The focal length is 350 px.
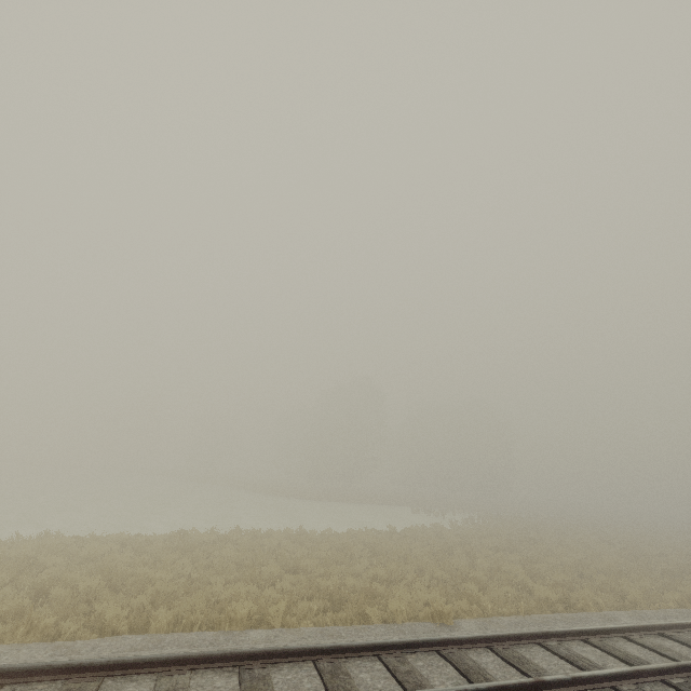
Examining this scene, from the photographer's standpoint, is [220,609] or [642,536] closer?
[220,609]

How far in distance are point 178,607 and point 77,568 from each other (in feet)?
14.3

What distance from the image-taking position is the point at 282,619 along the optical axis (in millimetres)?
8359

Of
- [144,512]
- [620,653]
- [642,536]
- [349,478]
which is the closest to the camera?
[620,653]

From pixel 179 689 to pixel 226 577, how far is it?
271 inches

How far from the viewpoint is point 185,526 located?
22172mm

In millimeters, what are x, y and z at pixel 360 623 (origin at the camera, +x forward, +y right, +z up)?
(8930, 377, -7186)

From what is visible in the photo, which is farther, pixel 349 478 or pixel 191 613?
pixel 349 478

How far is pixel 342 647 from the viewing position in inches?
243

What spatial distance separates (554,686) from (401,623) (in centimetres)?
356

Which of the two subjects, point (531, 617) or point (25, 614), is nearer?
point (25, 614)

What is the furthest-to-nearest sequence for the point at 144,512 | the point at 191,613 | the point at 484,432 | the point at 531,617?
the point at 484,432, the point at 144,512, the point at 531,617, the point at 191,613

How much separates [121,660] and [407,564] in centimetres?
1140

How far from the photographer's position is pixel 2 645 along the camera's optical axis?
241 inches

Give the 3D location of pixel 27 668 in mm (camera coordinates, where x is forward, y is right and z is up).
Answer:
(4902, -4512, -4588)

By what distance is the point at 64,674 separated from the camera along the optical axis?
16.5 ft
